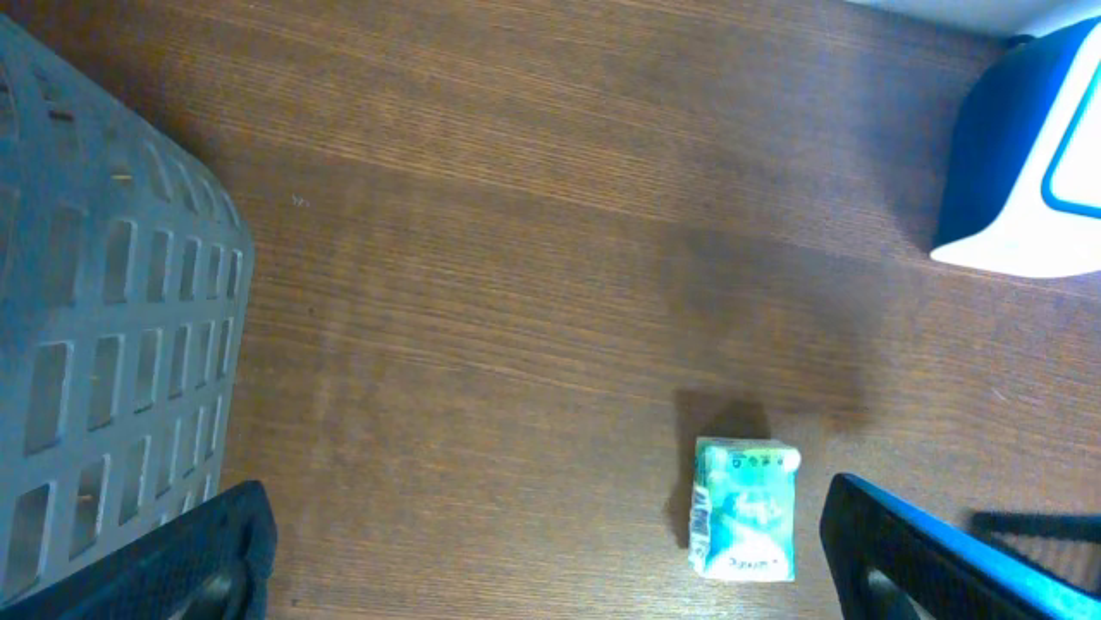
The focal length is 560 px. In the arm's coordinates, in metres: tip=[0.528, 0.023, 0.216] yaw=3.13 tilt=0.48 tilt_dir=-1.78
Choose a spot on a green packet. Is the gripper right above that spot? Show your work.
Green packet: at (744, 489)
Where the gripper would land: (509, 373)
Offset right in the picture ≈ 0.126 m
Offset up in the picture ≈ -0.059 m
Picture right, in the arm's axes = (cos(yaw), sin(yaw)) = (cos(3.13), sin(3.13)) = (-1.000, 0.012)
Picture up, in the arm's axes = (-sin(yaw), cos(yaw)) = (-0.012, -1.000)
Move = offset right × picture right + offset up × picture up = 0.126 × (-1.000, 0.012) + (-0.059) × (-0.012, -1.000) = (-0.125, 0.061) m
Target = tip + move = (0.528, 0.023) + (-0.125, 0.061) = (0.403, 0.084) m
Length of the move = √((-0.125)² + 0.061²) = 0.139 m
Lined up (within 0.02 m)? 0.139 ≥ 0.02, so no
